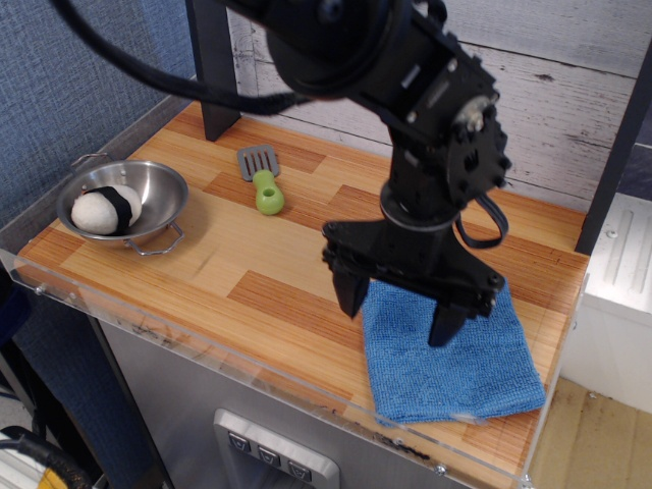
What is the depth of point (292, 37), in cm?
16.8
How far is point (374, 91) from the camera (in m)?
0.21
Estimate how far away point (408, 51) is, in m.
0.21
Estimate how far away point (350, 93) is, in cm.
20.7
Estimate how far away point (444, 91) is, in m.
0.22
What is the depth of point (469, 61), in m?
0.22
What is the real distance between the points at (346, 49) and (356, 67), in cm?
0.7
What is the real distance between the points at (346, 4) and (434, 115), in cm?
6.8
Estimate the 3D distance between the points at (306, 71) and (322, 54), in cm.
1.0
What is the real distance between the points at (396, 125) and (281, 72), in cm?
4.7
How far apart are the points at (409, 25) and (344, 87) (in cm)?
3.3
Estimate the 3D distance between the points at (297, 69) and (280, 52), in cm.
1.0
